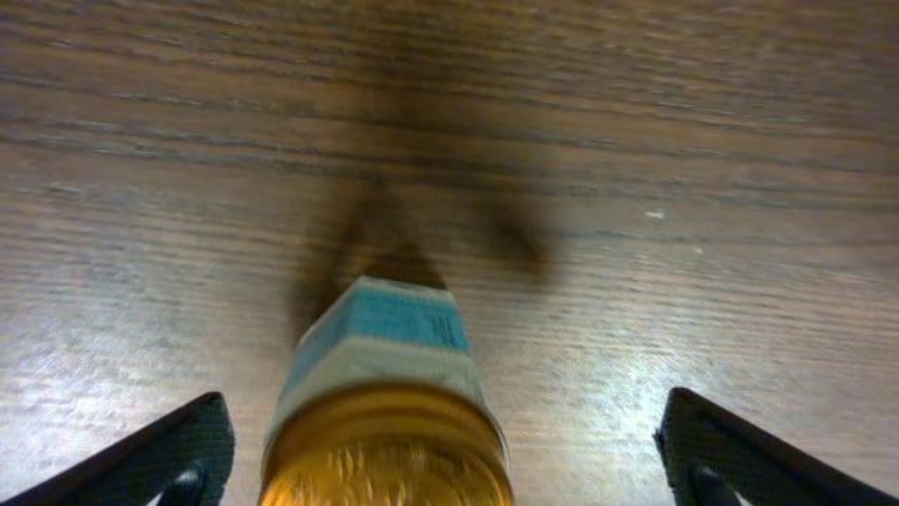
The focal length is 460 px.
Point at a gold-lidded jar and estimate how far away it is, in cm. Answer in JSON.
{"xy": [391, 443], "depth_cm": 6.3}
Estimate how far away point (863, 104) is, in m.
0.109
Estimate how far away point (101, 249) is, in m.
0.101
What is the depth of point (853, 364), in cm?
13.5
